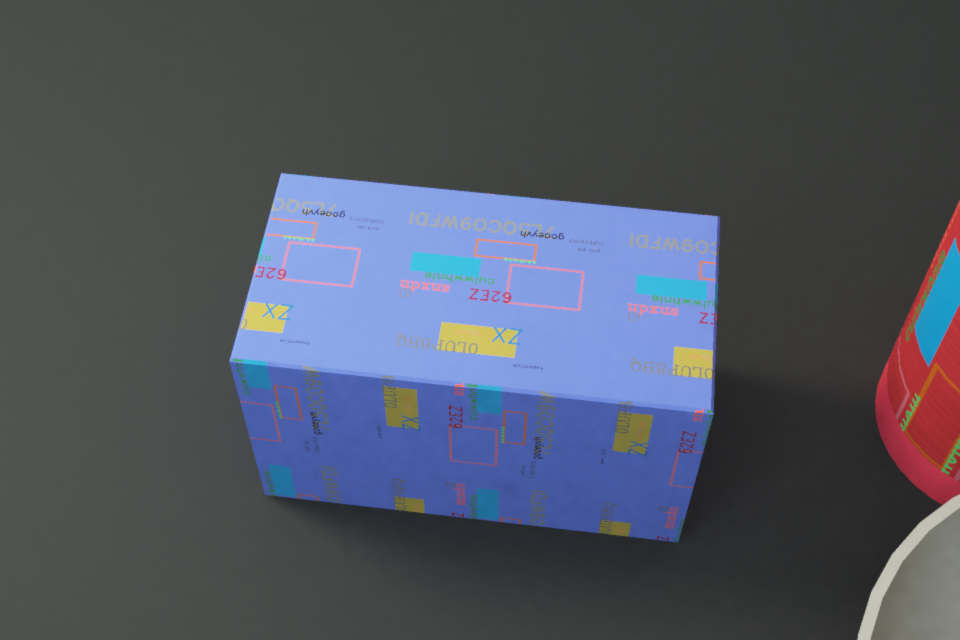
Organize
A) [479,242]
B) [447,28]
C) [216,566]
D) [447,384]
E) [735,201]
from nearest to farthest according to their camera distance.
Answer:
[447,384] < [479,242] < [216,566] < [735,201] < [447,28]

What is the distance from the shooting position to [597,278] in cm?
35.9

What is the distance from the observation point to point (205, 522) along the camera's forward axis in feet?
1.31

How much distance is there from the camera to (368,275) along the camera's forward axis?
36.0 cm

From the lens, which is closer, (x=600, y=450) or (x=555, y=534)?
(x=600, y=450)

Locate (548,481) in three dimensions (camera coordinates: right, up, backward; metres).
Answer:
(0.019, -0.044, -0.375)

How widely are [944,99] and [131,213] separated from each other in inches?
11.42

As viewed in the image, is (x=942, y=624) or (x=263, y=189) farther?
(x=263, y=189)

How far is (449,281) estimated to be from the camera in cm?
35.9

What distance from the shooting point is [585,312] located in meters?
0.35

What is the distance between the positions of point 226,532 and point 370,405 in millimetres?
74

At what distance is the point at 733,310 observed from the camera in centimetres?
44.3

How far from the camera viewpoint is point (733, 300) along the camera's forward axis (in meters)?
0.45

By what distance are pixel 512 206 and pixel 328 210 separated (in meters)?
0.05

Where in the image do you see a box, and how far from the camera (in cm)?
(481,355), 34.5 cm

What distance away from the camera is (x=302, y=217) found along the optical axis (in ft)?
1.22

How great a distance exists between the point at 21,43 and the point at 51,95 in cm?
3.1

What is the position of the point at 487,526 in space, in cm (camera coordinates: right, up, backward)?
(0.2, -6.0, -39.9)
